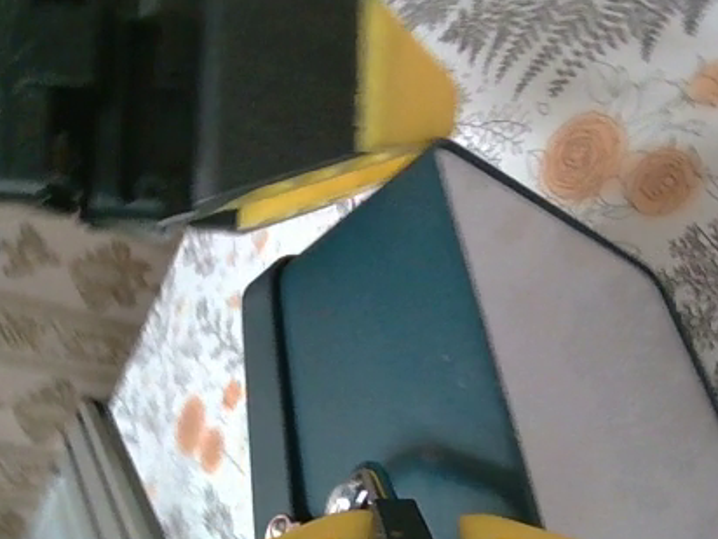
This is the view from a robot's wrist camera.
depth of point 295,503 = 6.1 in
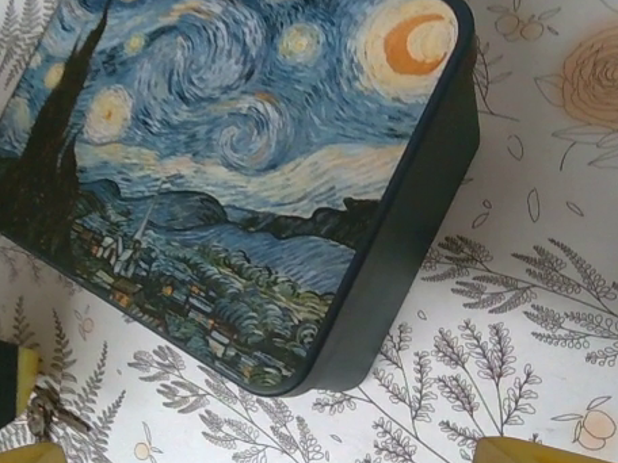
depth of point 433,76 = 6.0 in
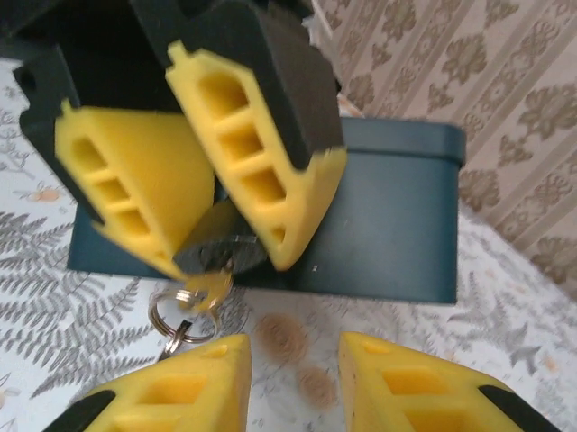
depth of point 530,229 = 19.1 in
